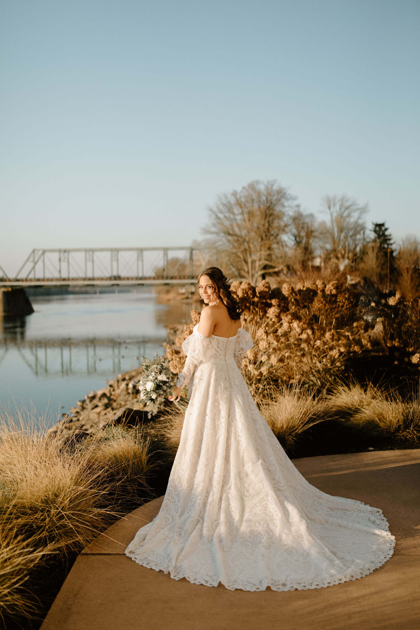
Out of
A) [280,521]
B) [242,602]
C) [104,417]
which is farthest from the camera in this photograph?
[104,417]

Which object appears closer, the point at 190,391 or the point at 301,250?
the point at 190,391

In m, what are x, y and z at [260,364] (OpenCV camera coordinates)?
(0.78, 0.77, 6.59)

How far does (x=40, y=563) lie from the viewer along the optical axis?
2.60m

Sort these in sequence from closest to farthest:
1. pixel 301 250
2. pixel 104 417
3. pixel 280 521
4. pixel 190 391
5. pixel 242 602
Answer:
pixel 242 602 → pixel 280 521 → pixel 190 391 → pixel 104 417 → pixel 301 250

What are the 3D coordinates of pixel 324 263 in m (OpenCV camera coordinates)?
(3.19, -1.42, 11.90)

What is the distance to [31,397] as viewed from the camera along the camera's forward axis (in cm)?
1245

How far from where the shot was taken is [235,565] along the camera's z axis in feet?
8.57

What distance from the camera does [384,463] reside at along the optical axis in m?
4.52

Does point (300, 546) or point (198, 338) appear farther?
point (198, 338)

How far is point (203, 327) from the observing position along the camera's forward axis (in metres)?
3.25

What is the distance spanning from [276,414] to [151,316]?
40139 millimetres

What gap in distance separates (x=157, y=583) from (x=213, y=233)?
122 feet

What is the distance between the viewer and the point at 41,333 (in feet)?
102

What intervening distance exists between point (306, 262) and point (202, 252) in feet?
86.7

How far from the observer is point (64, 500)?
3027 mm

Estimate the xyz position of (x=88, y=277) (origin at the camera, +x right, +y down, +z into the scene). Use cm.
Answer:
(-1324, -404, 4681)

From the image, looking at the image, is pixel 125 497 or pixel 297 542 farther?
pixel 125 497

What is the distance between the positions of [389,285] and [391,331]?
2.19 m

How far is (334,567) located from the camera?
2561mm

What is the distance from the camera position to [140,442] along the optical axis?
15.1ft

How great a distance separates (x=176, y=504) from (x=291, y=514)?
82cm

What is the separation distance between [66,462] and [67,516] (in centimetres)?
58
